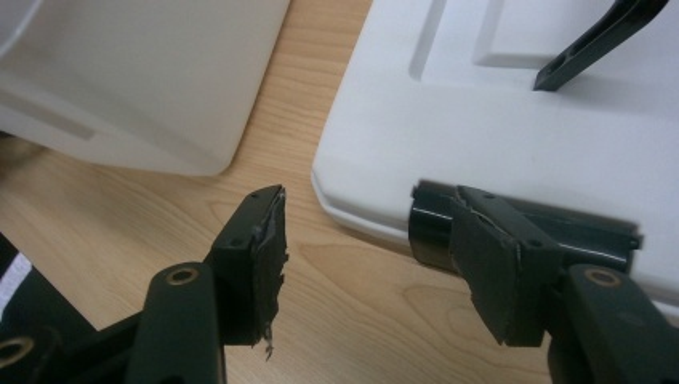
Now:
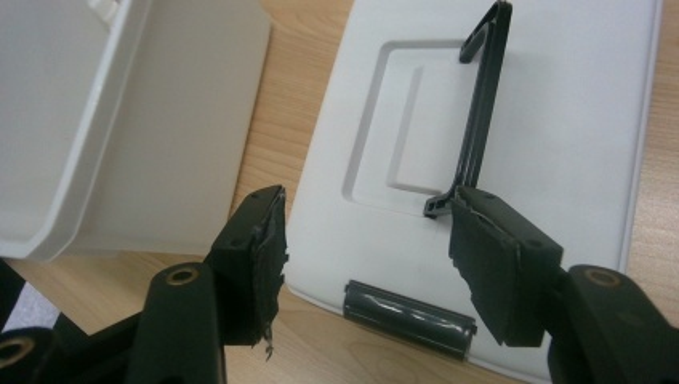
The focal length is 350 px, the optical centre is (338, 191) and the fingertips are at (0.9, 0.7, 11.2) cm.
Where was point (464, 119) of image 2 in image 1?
out of view
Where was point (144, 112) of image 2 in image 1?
out of view
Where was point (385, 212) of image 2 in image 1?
[473, 90]
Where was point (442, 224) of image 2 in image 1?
[569, 97]
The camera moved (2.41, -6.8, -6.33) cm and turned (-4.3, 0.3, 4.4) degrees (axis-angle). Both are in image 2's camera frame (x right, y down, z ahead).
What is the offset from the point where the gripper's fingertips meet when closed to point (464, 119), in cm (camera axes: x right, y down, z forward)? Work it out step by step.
In image 1: out of view, so can't triangulate
Depth ≈ 19.6 cm
Right of the camera = (x − centre x) × depth / focal length = (464 − 338) × 19.6 / 350 = 7.1 cm
Down from the camera = (y − centre y) × depth / focal length = (119 − 191) × 19.6 / 350 = -4.0 cm
From the fingertips = (right, down, depth) − fingertips = (7.1, -4.0, 19.6) − (0.9, 0.7, 11.2) = (6.2, -4.7, 8.4) cm
Between the fingers? no
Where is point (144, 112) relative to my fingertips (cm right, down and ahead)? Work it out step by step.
In image 1: out of view, so can't triangulate
Depth ≈ 19.3 cm
Right of the camera = (x − centre x) × depth / focal length = (144 − 338) × 19.3 / 350 = -10.7 cm
Down from the camera = (y − centre y) × depth / focal length = (112 − 191) × 19.3 / 350 = -4.4 cm
From the fingertips = (right, down, depth) − fingertips = (-10.7, -4.4, 19.3) − (0.9, 0.7, 11.2) = (-11.6, -5.1, 8.1) cm
Between the fingers? no
